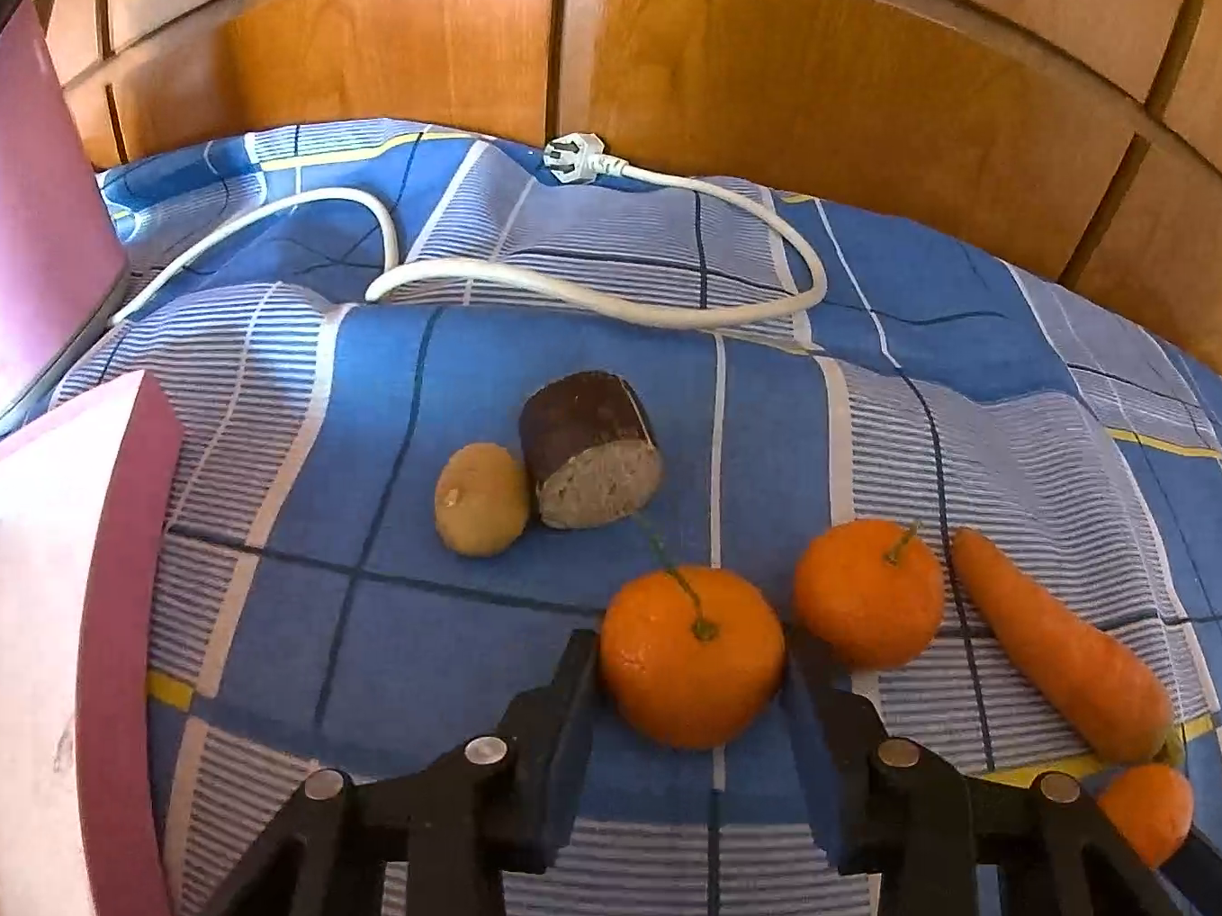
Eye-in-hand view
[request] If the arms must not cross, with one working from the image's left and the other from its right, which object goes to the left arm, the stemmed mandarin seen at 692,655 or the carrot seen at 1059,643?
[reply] The stemmed mandarin
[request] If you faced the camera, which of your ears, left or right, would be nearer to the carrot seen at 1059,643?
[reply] Left
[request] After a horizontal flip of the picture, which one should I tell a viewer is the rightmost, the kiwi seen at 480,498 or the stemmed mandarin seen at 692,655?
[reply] The kiwi
